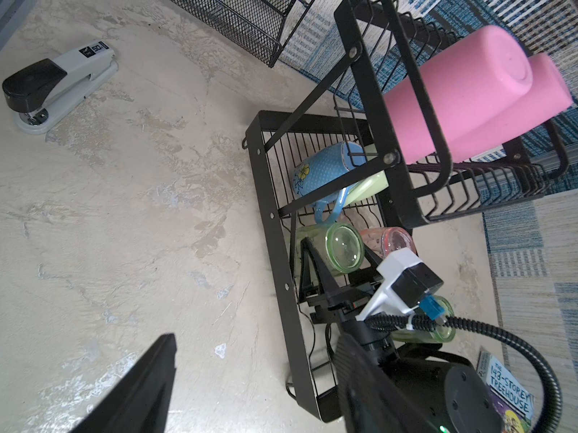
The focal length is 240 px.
### Measured against the stapler, does the dish rack at <397, 41> sit left or right in the frame?
[1] left [2] right
2

### Which is true of the stapler compared with the dish rack at <397, 41>: it is farther from the camera, or it is closer to the camera?
[1] farther [2] closer
1

